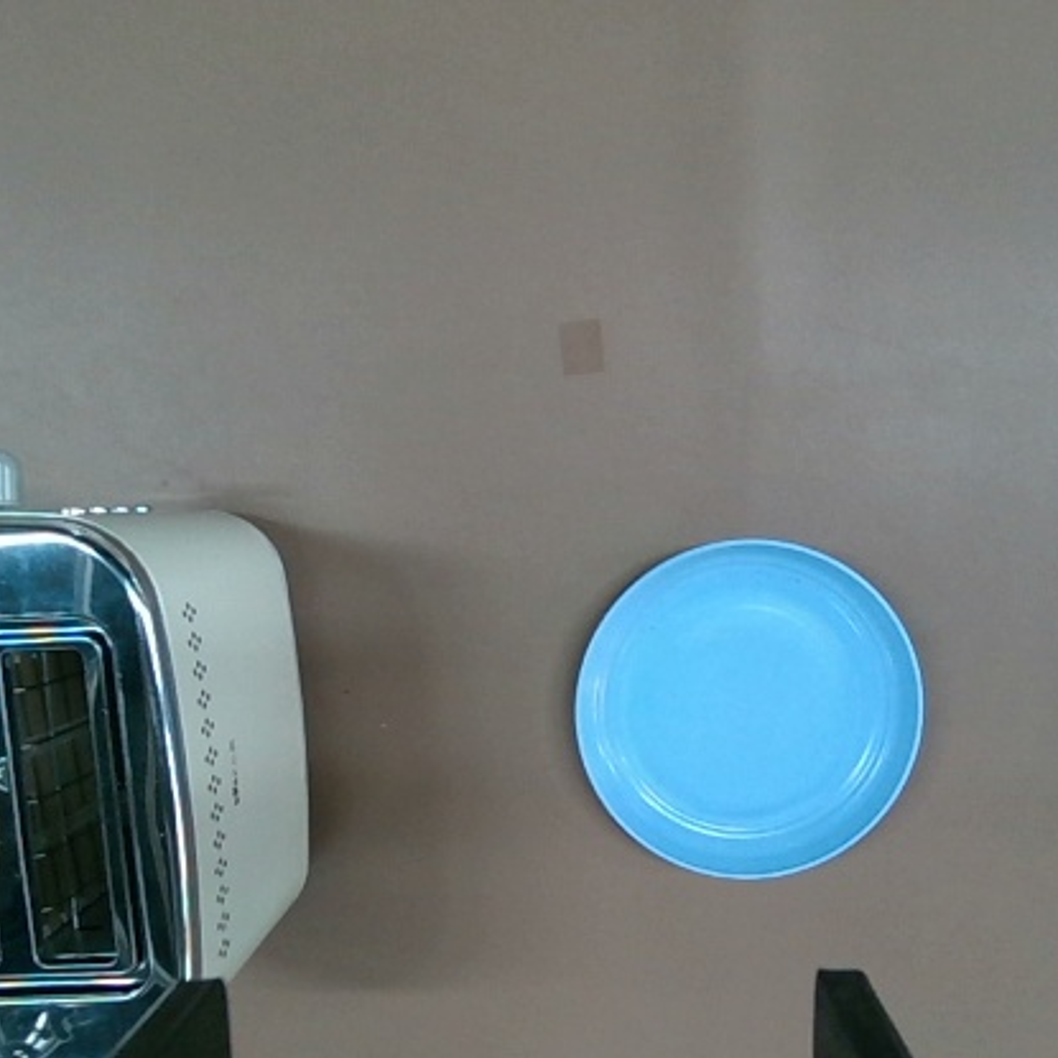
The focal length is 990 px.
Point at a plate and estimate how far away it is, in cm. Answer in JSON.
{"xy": [750, 681], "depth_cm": 57.8}
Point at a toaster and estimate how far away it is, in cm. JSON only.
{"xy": [110, 638], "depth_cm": 40.5}
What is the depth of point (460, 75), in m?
0.543
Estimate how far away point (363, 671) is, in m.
0.588
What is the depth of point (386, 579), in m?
0.581
